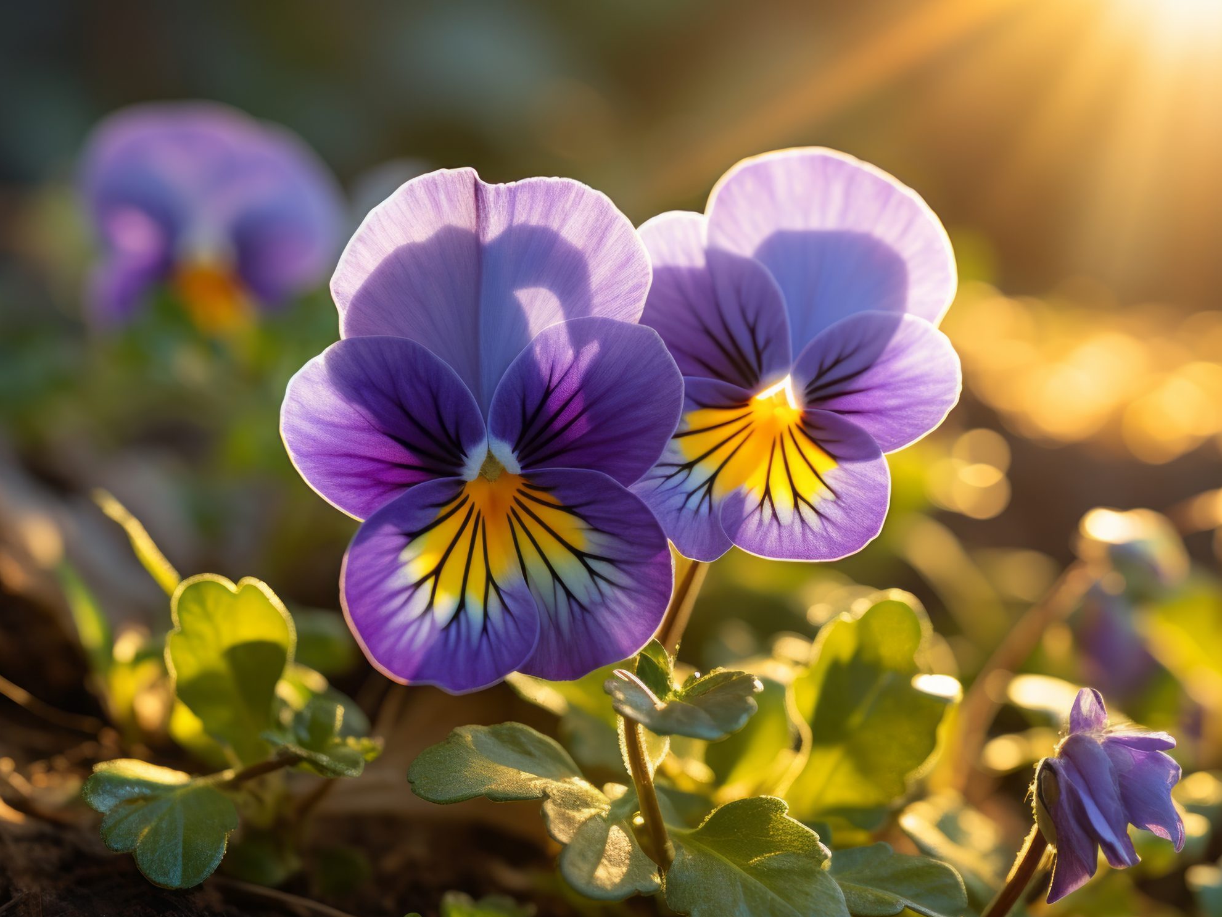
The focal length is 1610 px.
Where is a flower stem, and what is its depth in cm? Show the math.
Position in the image: (634, 730)
Edge pixels: (652, 860), (685, 560)
Span in pixels = √((685 - 652)² + (860 - 560)²) = 302 px
Physical span ≈ 3.0 cm
Depth = focal length × physical span / span in pixels = 1610 × 3.0 / 302 = 16.0 cm
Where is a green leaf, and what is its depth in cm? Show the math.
Position in the image: (558, 792)
Edge pixels: (441, 742), (656, 877)
Span in pixels = √((656 - 441)² + (877 - 742)²) = 254 px
Physical span ≈ 2.5 cm
Depth = focal length × physical span / span in pixels = 1610 × 2.5 / 254 = 15.8 cm
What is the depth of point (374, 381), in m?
0.150
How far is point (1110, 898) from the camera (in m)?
0.204
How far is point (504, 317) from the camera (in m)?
0.157
